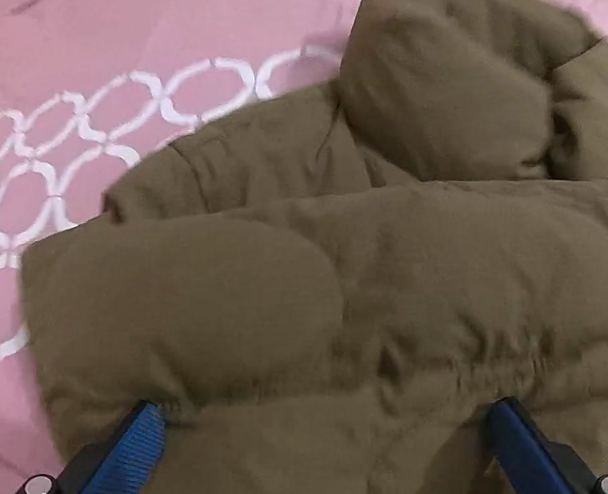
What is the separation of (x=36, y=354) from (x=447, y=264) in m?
0.136

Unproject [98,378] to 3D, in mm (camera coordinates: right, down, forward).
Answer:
(-63, 38, 103)

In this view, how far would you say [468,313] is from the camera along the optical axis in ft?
0.344

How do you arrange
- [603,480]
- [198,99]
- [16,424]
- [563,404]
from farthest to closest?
[198,99]
[16,424]
[563,404]
[603,480]

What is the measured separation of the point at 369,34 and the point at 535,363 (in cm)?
17.3

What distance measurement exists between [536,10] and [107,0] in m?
0.366

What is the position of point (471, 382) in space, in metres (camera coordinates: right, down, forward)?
(0.050, 0.040, 0.105)

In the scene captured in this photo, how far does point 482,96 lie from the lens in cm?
16.4

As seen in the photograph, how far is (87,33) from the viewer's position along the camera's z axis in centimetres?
27.9

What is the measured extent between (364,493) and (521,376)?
6.0 centimetres

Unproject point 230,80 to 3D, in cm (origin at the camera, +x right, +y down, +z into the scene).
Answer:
(-5.0, -11.3, 24.6)

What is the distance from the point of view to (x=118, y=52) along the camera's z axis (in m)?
0.266

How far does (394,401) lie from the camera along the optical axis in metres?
0.106

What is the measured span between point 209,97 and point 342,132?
0.101m

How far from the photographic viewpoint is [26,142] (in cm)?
23.4

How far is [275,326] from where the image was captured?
10.6 cm

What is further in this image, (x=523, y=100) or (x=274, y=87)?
(x=274, y=87)

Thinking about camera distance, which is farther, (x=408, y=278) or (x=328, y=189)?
(x=328, y=189)

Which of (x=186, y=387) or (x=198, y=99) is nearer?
(x=186, y=387)

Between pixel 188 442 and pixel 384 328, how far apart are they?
6.8 cm

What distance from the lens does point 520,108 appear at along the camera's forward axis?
162 millimetres

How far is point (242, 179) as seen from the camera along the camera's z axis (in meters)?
0.179

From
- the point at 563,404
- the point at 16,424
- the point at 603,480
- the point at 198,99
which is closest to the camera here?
the point at 603,480
